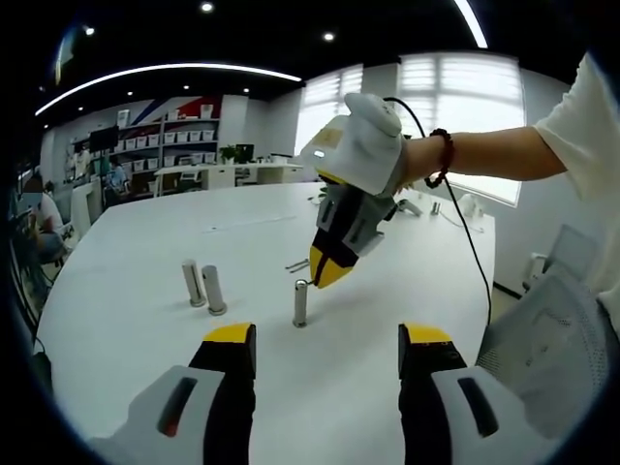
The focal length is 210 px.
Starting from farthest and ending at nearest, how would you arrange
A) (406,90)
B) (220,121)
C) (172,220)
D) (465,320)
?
1. (220,121)
2. (406,90)
3. (172,220)
4. (465,320)

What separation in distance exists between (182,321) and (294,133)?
4.869 metres

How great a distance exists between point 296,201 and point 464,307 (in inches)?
27.97

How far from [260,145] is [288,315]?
19.815 ft

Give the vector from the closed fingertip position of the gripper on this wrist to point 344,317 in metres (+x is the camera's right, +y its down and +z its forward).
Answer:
(0.024, 0.051, 0.144)

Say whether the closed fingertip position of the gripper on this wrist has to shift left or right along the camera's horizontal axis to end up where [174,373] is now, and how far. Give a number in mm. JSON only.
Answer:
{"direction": "left", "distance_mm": 59}

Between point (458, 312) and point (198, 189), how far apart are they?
4.677 meters

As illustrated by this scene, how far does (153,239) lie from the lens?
1.230ft

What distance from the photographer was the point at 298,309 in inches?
8.97

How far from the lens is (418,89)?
2.059 metres

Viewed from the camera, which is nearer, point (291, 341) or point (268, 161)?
point (291, 341)

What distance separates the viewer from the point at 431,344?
7.5 cm

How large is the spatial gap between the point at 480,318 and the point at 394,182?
29.1 centimetres

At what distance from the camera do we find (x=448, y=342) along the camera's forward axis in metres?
0.073

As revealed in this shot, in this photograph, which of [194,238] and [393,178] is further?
[194,238]

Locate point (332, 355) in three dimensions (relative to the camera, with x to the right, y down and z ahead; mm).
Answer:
(10, 131, 199)

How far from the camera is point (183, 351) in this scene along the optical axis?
0.526 ft

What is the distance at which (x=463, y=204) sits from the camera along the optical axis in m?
1.136

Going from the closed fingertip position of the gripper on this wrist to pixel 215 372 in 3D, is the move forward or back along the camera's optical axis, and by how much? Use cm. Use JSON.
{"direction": "back", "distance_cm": 5.9}

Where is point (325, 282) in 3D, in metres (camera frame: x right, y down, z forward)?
(0.001, 0.052, 0.226)

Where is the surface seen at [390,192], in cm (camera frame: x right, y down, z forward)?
(5.7, -3.7, 16.6)

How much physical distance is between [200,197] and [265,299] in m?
0.749

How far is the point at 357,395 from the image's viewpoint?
0.151 metres

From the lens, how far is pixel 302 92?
12.861 feet

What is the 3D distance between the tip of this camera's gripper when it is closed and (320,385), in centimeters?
9.8

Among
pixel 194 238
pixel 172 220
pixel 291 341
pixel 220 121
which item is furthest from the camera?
pixel 220 121
